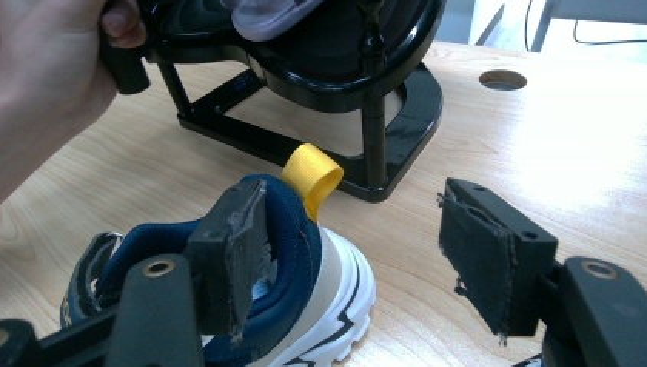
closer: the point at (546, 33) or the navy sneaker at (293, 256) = navy sneaker at (293, 256)
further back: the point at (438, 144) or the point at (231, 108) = point at (231, 108)
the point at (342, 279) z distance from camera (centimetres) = 18
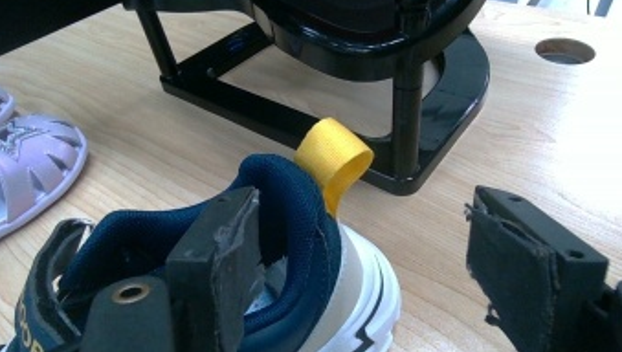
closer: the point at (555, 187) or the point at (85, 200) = point at (555, 187)
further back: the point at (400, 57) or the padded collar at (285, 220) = point at (400, 57)
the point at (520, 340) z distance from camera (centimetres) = 8
